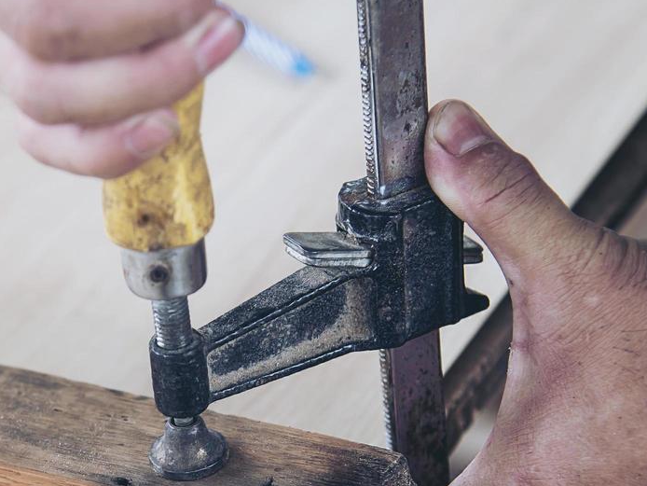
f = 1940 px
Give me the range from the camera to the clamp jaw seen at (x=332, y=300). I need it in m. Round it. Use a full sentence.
From where the picture was taken, the clamp jaw seen at (x=332, y=300) is about 0.67 m away.
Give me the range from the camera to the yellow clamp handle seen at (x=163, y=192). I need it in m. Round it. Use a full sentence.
From where the picture was taken, the yellow clamp handle seen at (x=163, y=192) is about 0.61 m away.
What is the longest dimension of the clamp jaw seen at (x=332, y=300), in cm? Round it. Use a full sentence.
The true length of the clamp jaw seen at (x=332, y=300), not its pixel size, is 12 cm.
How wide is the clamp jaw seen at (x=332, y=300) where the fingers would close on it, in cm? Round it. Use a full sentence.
The breadth of the clamp jaw seen at (x=332, y=300) is about 5 cm.
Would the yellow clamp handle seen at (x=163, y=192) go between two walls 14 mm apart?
no
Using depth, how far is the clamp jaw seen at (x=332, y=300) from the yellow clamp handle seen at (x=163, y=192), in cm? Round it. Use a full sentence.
The real-world distance between the clamp jaw seen at (x=332, y=300) and the yellow clamp handle seen at (x=163, y=192) is approximately 9 cm.
